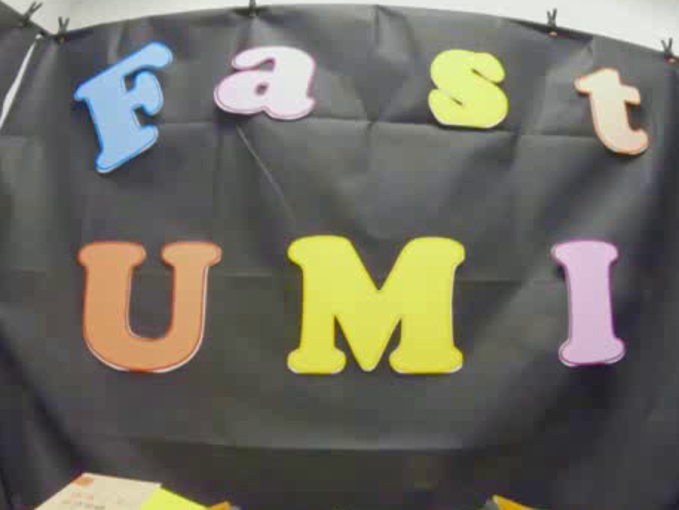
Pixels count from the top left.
Say the depth of pixel 648,208.
about 90.1 centimetres

In this picture, how far from the camera is pixel 516,433?
about 83.1 centimetres

Checking: how far is pixel 115,287 from my camera right now?
about 89.7 centimetres

Report the depth value at pixel 436,472.
about 81.9 centimetres

Estimate depth: pixel 195,365.
about 86.9 centimetres

Compute the depth of pixel 48,280 in camera coordinates.
about 88.0 centimetres

Where along the depth axis is pixel 547,202, counting from the camera?
about 92.0 centimetres

What's the straight distance from pixel 436,472 over to pixel 195,365?
about 52.4 centimetres

